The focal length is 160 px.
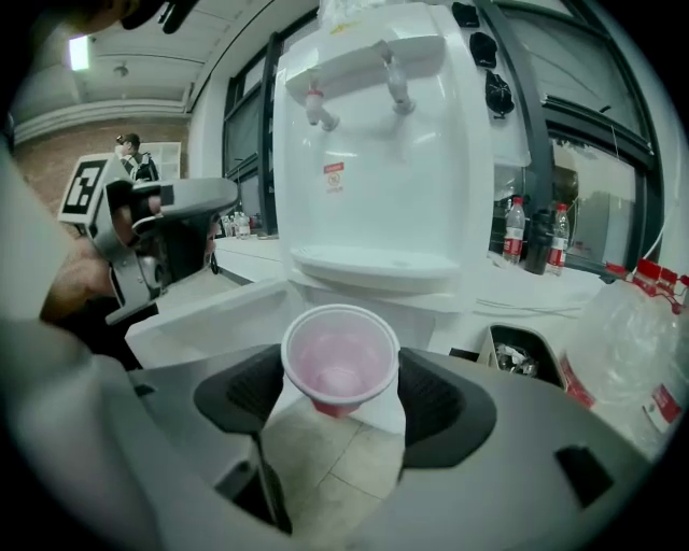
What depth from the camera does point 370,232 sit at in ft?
0.718

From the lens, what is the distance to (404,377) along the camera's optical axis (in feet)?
0.241

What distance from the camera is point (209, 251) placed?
0.151m

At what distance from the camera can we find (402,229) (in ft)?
0.649

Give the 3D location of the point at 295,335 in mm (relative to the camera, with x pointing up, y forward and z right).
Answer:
(-38, 90, -29)

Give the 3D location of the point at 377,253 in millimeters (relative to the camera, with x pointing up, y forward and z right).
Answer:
(24, 213, 44)

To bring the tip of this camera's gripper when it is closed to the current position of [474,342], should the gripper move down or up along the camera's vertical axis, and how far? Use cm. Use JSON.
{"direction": "down", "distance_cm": 17.9}

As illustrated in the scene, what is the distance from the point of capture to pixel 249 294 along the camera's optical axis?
0.782 feet

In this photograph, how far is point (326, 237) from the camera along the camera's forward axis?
0.830 ft

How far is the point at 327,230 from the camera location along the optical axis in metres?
0.248

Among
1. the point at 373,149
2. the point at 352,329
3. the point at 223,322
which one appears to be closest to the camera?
the point at 352,329

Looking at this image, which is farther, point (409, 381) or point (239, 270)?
point (239, 270)

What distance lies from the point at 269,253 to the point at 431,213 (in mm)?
903

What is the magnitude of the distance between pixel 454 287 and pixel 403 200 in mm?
120

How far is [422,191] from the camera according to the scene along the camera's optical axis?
172 millimetres

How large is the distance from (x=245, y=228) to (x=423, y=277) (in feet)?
4.379

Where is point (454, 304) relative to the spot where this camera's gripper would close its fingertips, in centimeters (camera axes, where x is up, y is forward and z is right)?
(1.5, 5.9, 13.4)

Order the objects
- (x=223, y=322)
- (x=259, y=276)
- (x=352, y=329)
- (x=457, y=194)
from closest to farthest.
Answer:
(x=352, y=329), (x=457, y=194), (x=223, y=322), (x=259, y=276)

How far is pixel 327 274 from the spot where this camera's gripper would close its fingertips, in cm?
11.9

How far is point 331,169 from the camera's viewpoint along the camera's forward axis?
217 mm

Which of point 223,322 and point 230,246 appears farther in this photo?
point 230,246

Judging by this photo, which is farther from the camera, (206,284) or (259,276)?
(206,284)

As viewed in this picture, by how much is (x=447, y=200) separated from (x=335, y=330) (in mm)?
183

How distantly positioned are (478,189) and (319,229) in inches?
8.57

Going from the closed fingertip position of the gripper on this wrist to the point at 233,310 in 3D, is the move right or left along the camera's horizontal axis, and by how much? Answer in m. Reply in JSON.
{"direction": "left", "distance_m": 0.166}

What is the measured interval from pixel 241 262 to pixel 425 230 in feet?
4.284

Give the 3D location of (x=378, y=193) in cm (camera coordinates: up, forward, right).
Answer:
(10.2, 19.8, 4.4)
